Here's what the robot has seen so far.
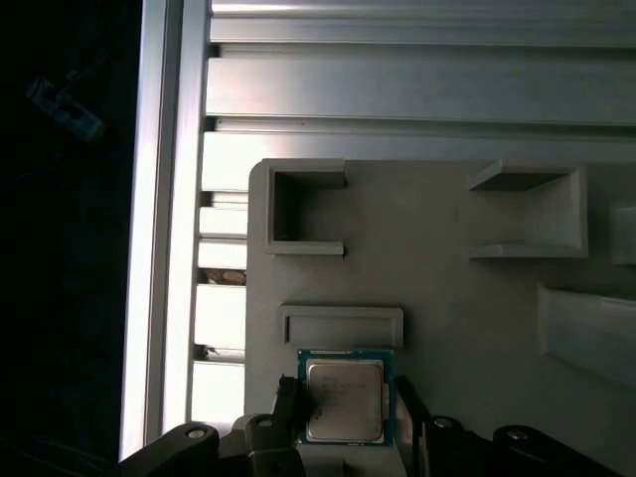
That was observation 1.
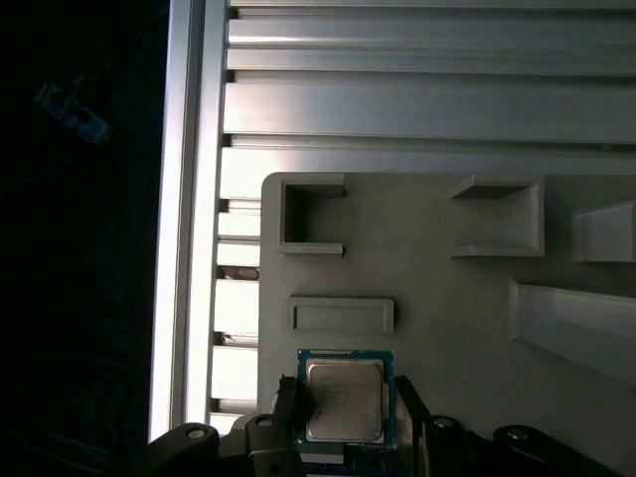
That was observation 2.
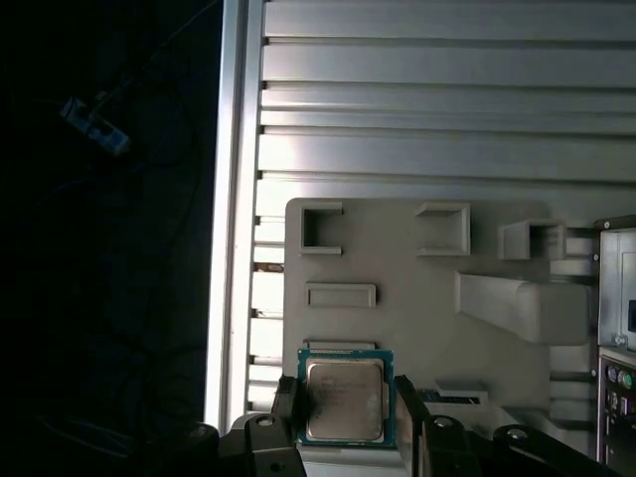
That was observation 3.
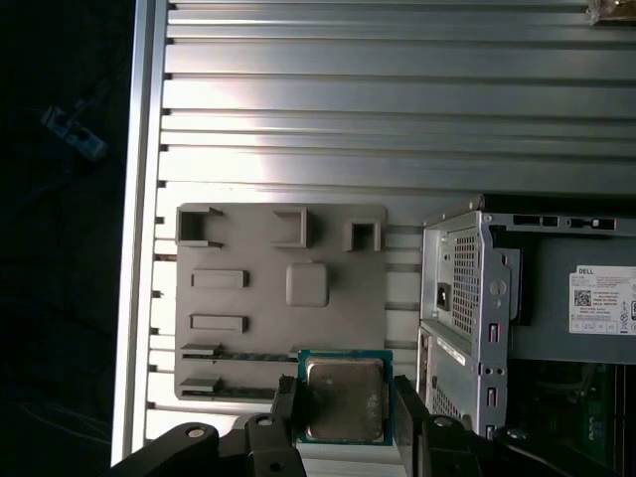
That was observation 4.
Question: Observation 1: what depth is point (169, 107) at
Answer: 20.8 centimeters

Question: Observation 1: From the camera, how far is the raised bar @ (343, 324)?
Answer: 18.3 centimeters

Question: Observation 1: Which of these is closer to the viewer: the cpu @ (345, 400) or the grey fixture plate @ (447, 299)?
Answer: the cpu

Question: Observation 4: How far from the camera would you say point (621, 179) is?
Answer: 39.9 centimeters

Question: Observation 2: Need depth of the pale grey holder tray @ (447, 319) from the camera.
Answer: 22.0 centimeters

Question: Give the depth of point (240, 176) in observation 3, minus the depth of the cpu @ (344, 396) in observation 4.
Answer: 19.0 centimeters

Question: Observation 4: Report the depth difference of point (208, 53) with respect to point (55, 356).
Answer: -84.8 centimeters

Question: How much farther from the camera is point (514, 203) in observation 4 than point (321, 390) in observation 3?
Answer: 8.5 centimeters

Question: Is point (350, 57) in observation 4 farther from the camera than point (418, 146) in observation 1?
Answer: yes

